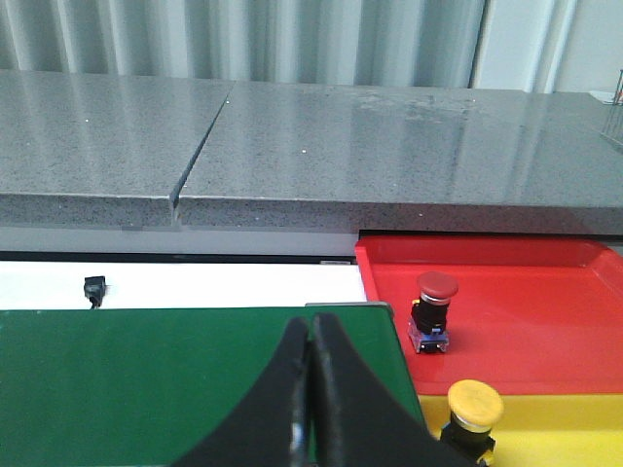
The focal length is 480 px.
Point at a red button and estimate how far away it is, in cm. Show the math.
Location: (435, 284)
Edge pixels: (418, 285), (458, 285)
Span in pixels = 458 - 418 = 40 px
True span: about 3.7 cm
Depth = focal length * true span / span in pixels = 480 * 3.7 / 40 = 44.4 cm
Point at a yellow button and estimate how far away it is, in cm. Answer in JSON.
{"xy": [474, 401], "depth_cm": 33.4}
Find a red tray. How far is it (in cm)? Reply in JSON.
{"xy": [535, 315], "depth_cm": 53.6}
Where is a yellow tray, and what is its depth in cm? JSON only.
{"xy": [543, 430], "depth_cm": 40.3}
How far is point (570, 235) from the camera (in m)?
0.610
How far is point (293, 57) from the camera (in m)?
1.082
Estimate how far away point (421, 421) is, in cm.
32.9
